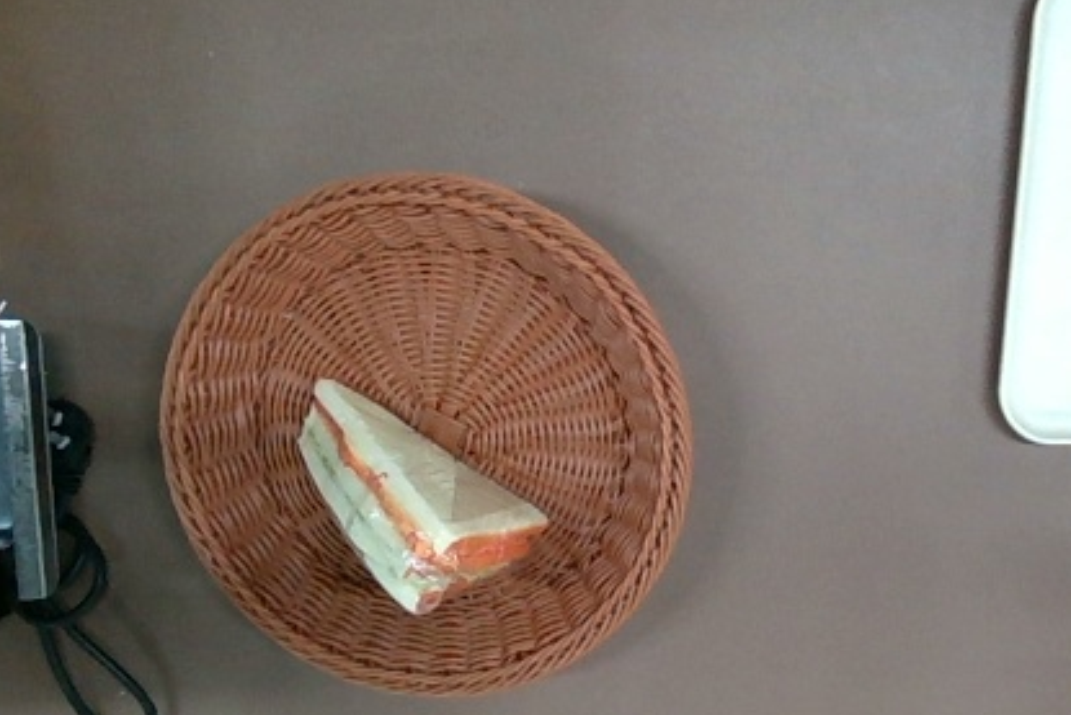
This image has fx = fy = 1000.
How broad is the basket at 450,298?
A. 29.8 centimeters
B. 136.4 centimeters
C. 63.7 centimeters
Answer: A
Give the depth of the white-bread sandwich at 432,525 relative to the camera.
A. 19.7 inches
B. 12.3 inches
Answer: A
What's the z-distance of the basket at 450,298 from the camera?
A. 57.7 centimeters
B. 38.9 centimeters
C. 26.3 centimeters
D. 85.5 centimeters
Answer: A
